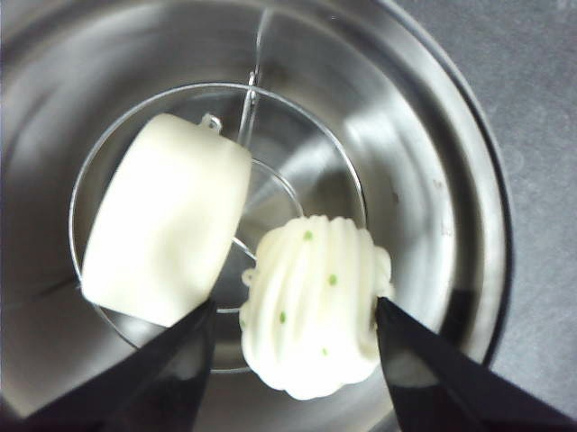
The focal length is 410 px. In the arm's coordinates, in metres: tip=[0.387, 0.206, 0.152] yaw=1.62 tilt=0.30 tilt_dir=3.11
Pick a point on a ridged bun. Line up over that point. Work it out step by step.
Ridged bun: at (297, 310)
Spot straight below the gripper: (298, 310)
Offset right in the picture ≈ 0.000 m
Offset up in the picture ≈ 0.000 m
Picture right, in the arm's axes = (cos(yaw), sin(yaw)) = (cos(1.62), sin(1.62)) = (-0.049, 0.999)
Picture up, in the arm's axes = (-sin(yaw), cos(yaw)) = (-0.999, -0.049)
Move = offset right * picture right + offset up * picture up = 0.000 * (-0.049, 0.999) + 0.000 * (-0.999, -0.049) = (0.000, 0.000) m
Goal = tip + move = (0.387, 0.206) + (0.000, 0.000) = (0.387, 0.206) m
Distance to move = sqrt(0.000^2 + 0.000^2) = 0.000 m
Lined up before the move (within 0.02 m)? 0.000 < 0.02, so yes
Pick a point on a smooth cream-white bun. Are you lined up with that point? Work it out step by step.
Smooth cream-white bun: at (167, 220)
Spot straight below the gripper: (298, 310)
Offset right in the picture ≈ -0.037 m
Offset up in the picture ≈ 0.029 m
Picture right, in the arm's axes = (cos(yaw), sin(yaw)) = (cos(1.62), sin(1.62)) = (-0.049, 0.999)
Picture up, in the arm's axes = (-sin(yaw), cos(yaw)) = (-0.999, -0.049)
Move = offset right * picture right + offset up * picture up = -0.037 * (-0.049, 0.999) + 0.029 * (-0.999, -0.049) = (-0.027, -0.038) m
Goal = tip + move = (0.387, 0.206) + (-0.027, -0.038) = (0.360, 0.168) m
Distance to move = sqrt((-0.027)^2 + (-0.038)^2) = 0.047 m
Lined up (within 0.02 m)? 0.047 >= 0.02, so no
